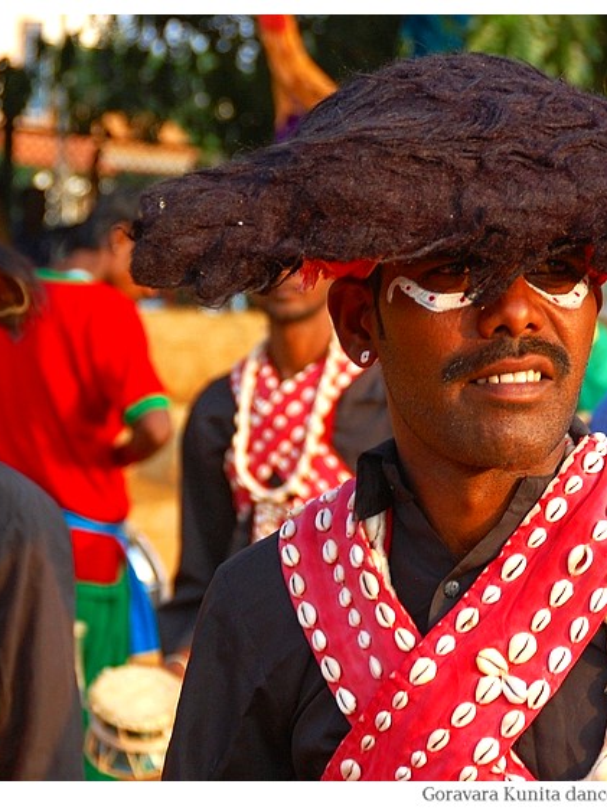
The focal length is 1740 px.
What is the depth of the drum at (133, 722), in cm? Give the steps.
Opposite edges: (133, 664), (133, 781)
Real size ≈ 34.1 cm
Size in the image = 781 - 664 = 117 px
Depth = focal length * real size / size in the image = 1740 * 34.1 / 117 = 507.1 cm
